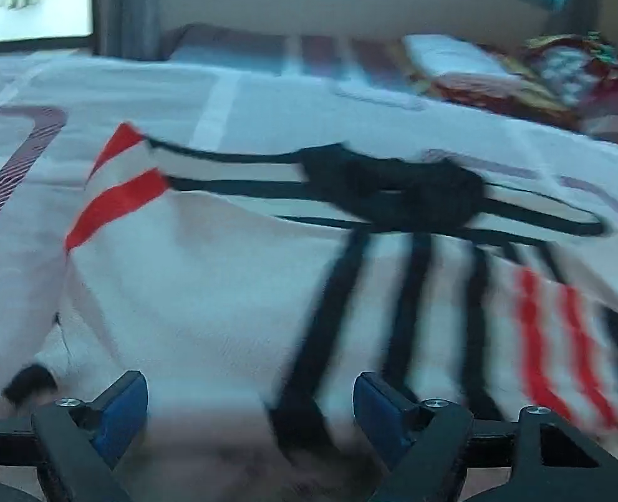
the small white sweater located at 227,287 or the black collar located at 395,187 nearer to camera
The small white sweater is the nearer one.
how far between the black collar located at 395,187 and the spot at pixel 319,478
Around 23.0 cm, point to point.
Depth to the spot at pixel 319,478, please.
Looks like 14.9 cm.
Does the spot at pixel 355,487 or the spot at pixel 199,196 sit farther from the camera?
The spot at pixel 199,196, by depth.
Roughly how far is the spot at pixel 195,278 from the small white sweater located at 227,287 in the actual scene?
I'd say 1.7 cm.
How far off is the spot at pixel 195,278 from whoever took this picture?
Approximately 22.0 cm.
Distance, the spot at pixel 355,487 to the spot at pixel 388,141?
Roughly 31.8 cm.
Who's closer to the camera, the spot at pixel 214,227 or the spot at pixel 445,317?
Should be the spot at pixel 445,317.
